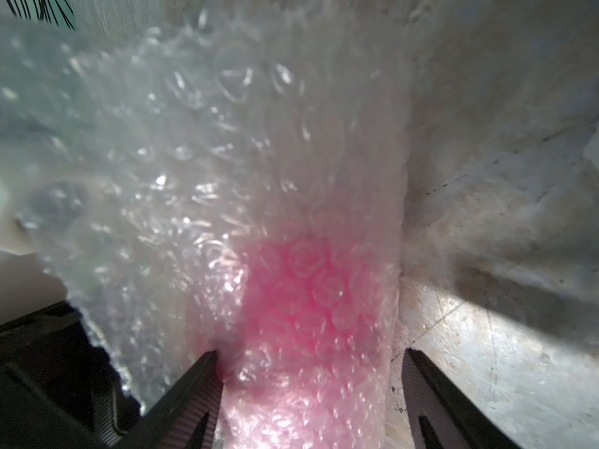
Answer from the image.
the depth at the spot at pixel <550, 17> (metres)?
0.067 metres from the camera.
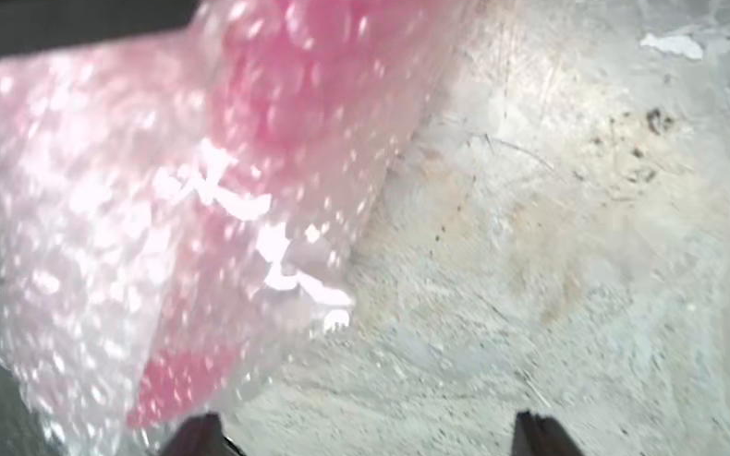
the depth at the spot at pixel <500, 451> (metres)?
0.227 metres from the camera.
